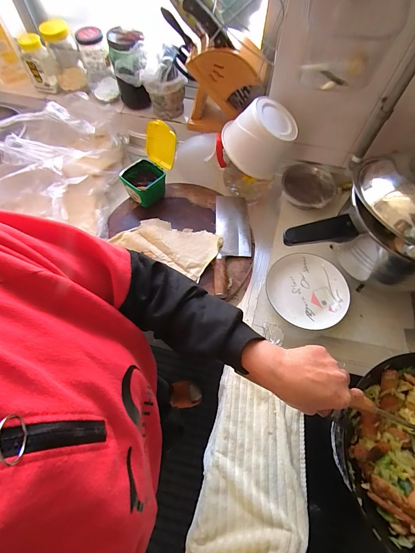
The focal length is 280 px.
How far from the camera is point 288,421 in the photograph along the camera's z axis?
574mm

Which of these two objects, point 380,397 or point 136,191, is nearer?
point 380,397

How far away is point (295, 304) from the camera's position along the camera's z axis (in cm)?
70.2

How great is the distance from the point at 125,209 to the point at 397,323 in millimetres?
779

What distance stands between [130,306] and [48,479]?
193 mm

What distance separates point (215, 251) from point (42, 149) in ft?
1.62

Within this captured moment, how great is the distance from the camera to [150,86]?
2.515 ft

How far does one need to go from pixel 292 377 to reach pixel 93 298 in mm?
238

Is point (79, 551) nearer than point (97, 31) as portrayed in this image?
Yes

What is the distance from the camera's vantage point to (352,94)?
2.028 ft

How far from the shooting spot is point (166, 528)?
3.717ft

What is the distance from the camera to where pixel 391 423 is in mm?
506

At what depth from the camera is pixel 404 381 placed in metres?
0.51

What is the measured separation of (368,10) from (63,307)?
2.482 feet

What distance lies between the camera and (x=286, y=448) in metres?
0.55

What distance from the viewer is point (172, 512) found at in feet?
3.76

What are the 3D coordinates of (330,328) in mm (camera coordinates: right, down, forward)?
(298, 125, 678)

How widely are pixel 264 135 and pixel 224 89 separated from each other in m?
0.20

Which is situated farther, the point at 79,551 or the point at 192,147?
the point at 192,147

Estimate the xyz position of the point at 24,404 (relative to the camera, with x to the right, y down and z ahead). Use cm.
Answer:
(-12.0, 8.4, 18.5)

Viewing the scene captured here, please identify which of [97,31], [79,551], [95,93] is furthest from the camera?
[95,93]

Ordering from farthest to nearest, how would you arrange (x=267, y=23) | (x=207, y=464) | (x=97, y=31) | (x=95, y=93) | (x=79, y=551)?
(x=95, y=93) > (x=97, y=31) > (x=267, y=23) > (x=207, y=464) > (x=79, y=551)

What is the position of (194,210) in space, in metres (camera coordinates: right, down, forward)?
(-0.037, -0.185, 0.787)
